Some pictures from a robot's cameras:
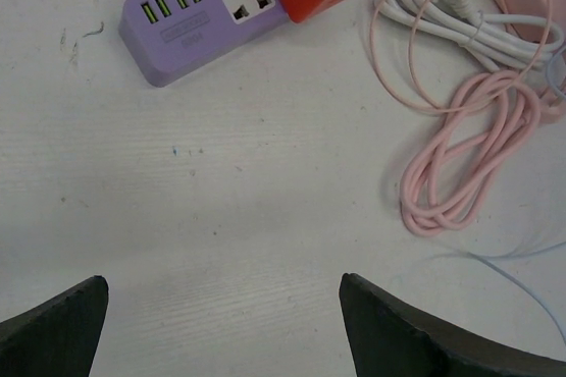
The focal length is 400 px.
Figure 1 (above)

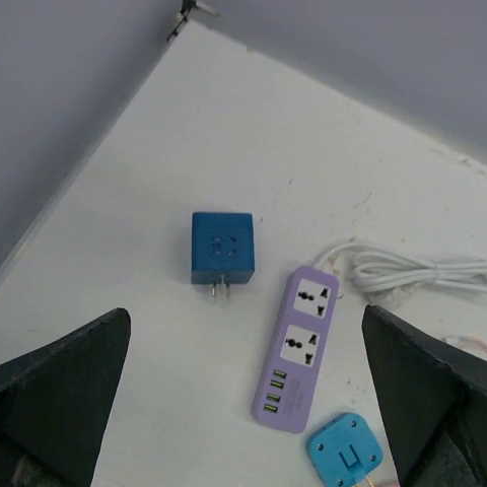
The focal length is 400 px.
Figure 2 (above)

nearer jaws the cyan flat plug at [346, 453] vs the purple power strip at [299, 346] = the purple power strip
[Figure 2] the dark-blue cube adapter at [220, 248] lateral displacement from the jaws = left by 4 centimeters
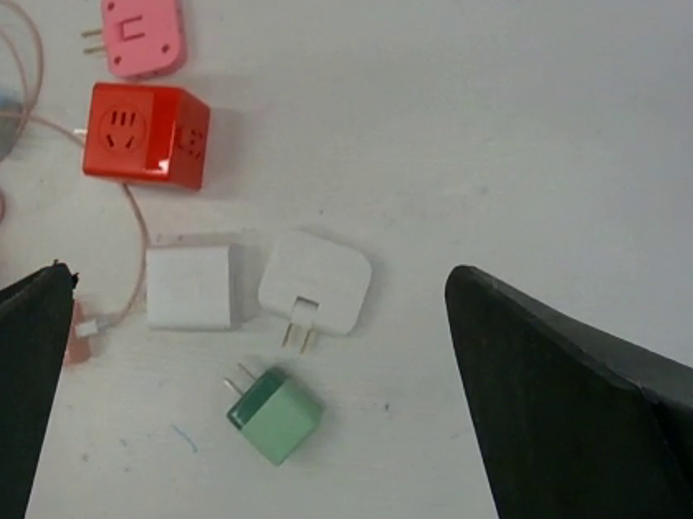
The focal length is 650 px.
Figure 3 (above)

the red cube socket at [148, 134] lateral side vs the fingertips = left
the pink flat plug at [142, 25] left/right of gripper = left
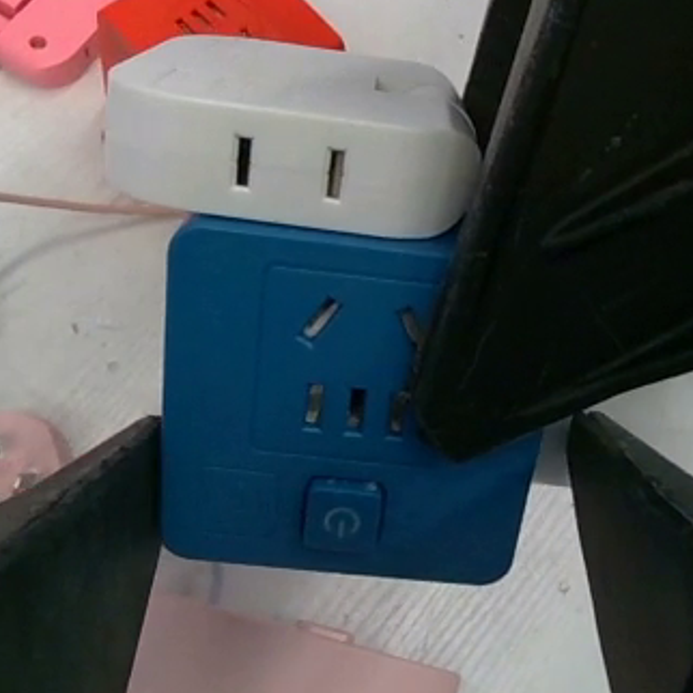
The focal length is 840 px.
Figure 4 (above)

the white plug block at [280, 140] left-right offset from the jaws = left by 1 centimeter
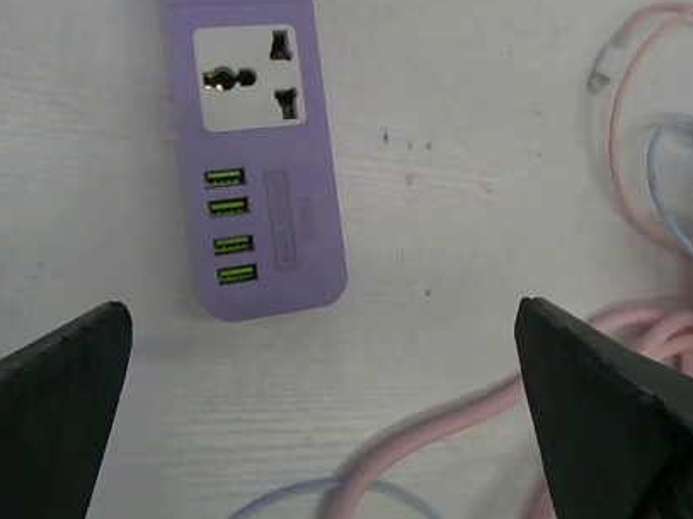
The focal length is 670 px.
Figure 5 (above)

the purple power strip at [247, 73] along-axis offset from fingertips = 10 centimeters
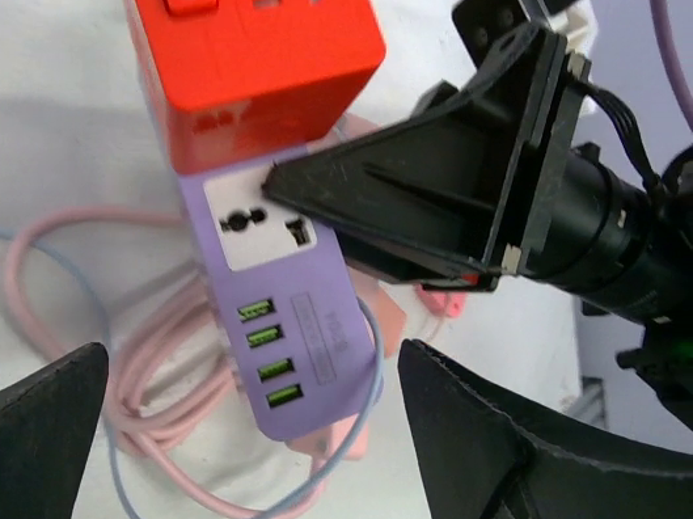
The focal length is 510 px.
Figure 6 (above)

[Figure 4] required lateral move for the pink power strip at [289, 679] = left
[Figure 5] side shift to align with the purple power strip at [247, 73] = left by 3 centimeters
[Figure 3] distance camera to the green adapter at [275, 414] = 39 centimeters
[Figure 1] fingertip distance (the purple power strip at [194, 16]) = 17 centimeters
